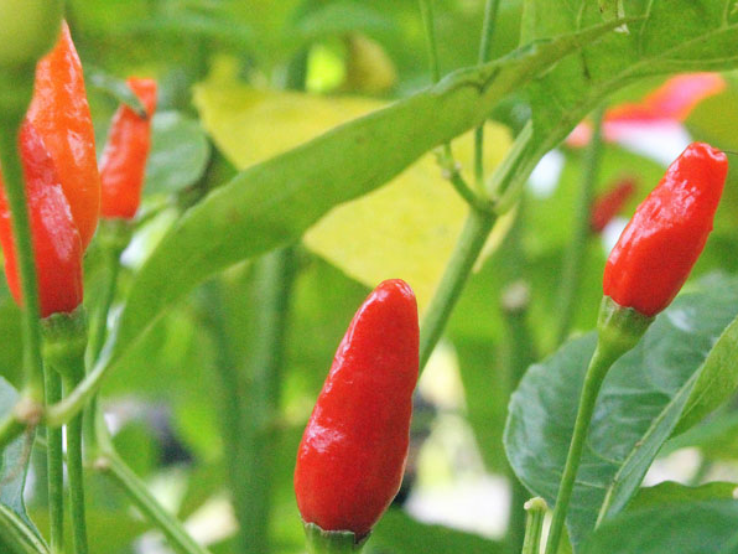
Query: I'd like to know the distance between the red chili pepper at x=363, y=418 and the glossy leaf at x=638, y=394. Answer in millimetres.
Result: 46 mm
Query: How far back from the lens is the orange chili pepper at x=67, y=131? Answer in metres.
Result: 0.195 m
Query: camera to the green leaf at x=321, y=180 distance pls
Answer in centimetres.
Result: 17.0 cm
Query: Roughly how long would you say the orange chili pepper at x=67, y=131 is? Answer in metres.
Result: 0.024 m
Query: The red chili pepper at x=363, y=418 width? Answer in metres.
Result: 0.010 m
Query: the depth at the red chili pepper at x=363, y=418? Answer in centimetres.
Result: 19.1 cm
